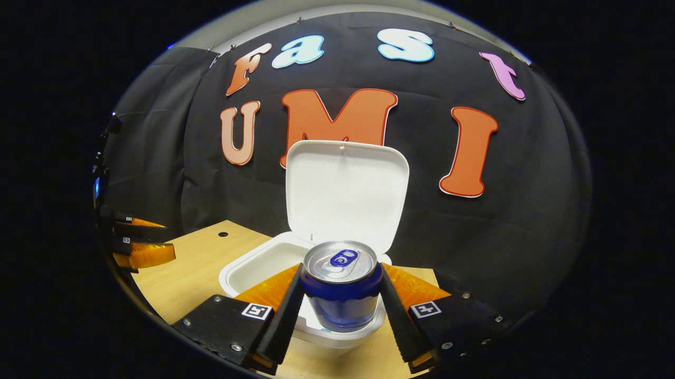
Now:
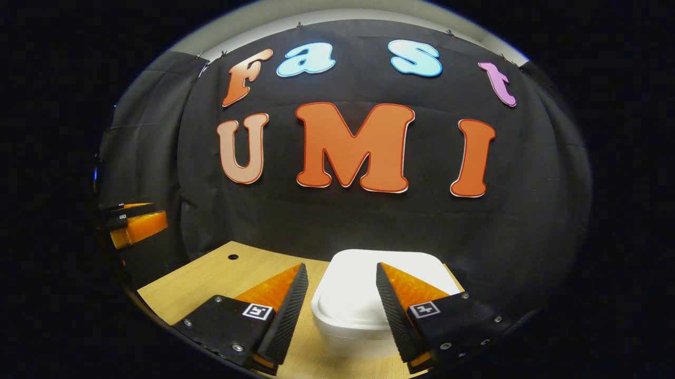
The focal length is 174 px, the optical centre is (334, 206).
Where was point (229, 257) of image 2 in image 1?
[219, 234]
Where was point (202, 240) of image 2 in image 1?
[200, 216]
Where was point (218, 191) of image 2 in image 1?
[218, 171]
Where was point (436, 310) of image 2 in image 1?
on the gripper
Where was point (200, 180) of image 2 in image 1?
[205, 156]
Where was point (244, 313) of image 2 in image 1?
on the gripper
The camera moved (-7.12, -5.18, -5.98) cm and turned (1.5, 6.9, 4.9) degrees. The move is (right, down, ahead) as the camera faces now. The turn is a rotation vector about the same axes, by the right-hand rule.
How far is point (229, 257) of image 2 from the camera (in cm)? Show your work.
Same point in image 1: (219, 234)
Lens distortion: too large to triangulate
Estimated depth ≈ 58.9 cm
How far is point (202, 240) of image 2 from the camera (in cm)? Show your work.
Same point in image 1: (200, 216)
Lens distortion: too large to triangulate
Estimated depth ≈ 58.0 cm
